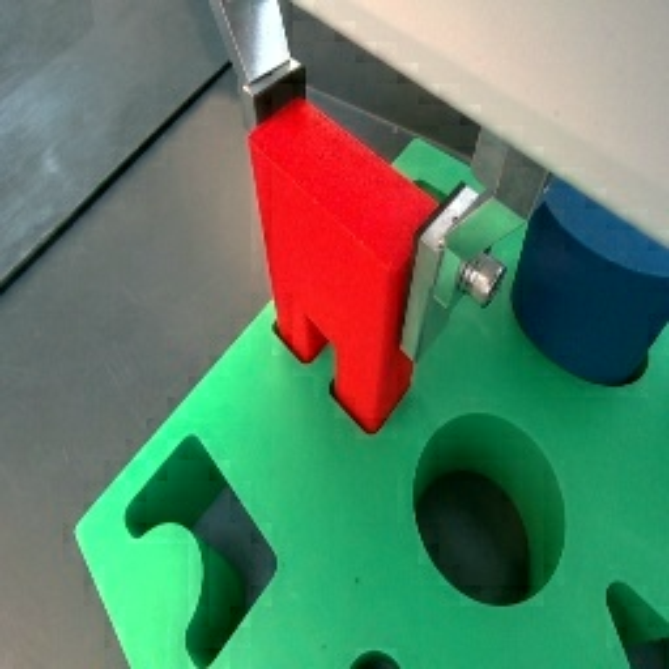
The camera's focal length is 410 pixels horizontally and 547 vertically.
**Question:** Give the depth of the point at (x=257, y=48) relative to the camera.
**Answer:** 13.3 centimetres.

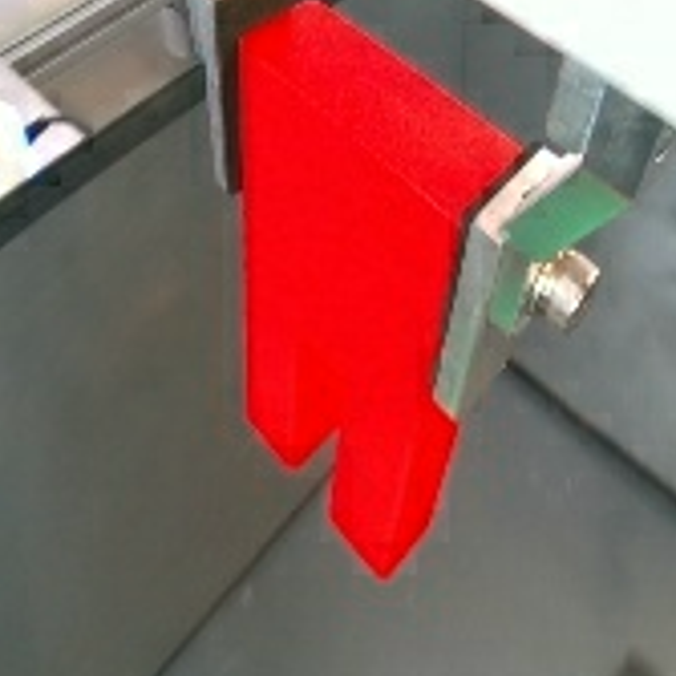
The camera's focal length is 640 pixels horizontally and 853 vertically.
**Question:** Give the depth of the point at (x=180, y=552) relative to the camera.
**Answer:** 39.0 centimetres.

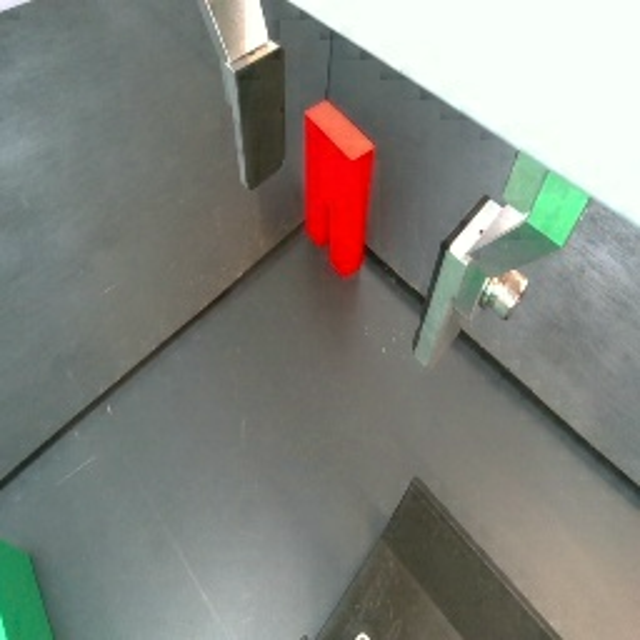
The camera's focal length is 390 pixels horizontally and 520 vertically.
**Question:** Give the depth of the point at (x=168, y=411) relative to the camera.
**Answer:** 31.3 centimetres.

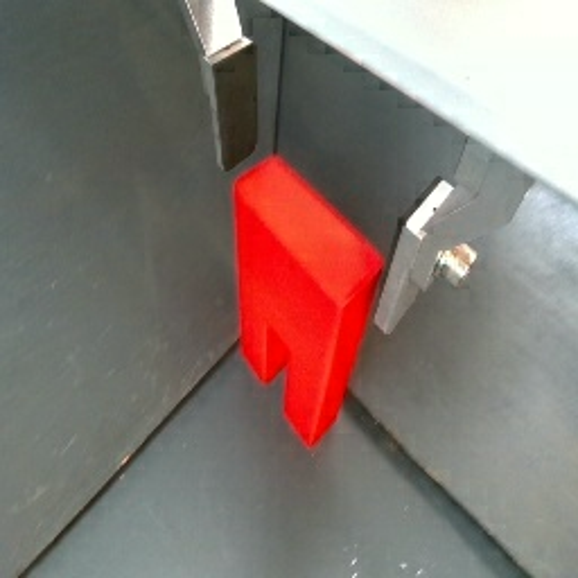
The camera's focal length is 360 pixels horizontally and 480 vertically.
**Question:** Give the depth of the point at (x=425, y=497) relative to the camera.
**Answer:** 19.0 centimetres.

